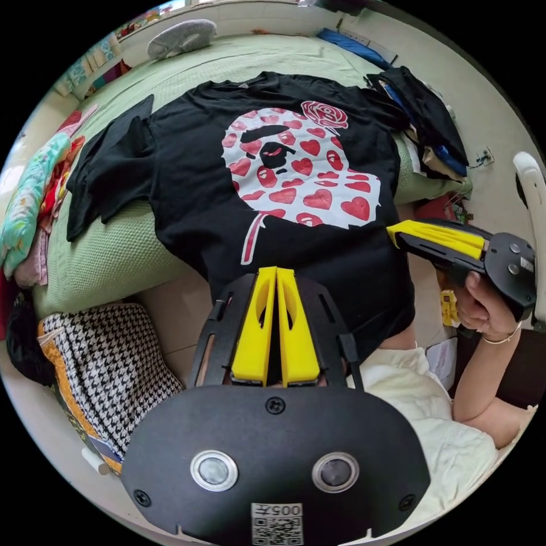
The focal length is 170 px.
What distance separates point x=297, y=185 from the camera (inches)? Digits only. 10
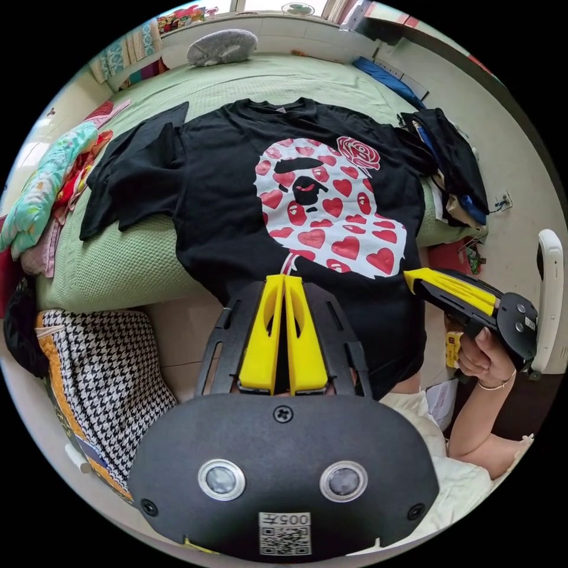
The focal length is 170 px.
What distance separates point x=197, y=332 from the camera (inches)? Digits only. 27
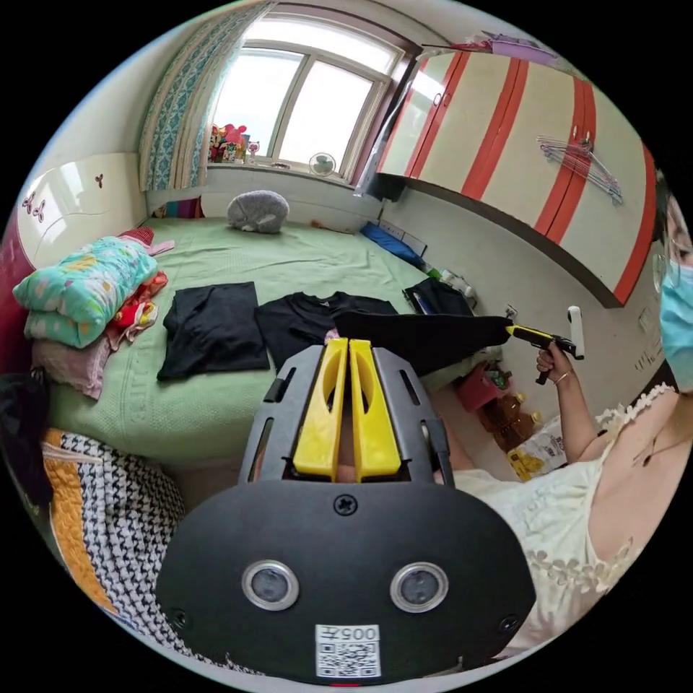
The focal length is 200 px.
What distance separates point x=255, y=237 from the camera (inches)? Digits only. 43
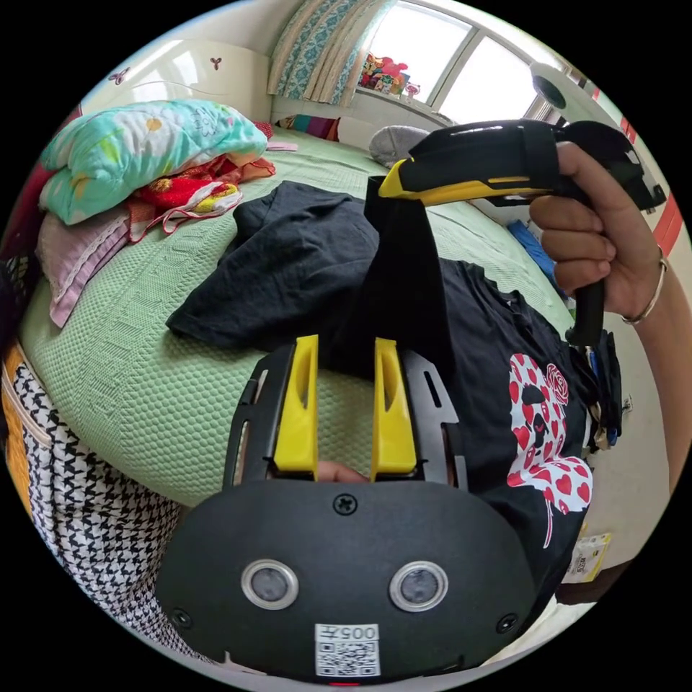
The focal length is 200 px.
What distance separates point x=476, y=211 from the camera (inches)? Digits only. 40
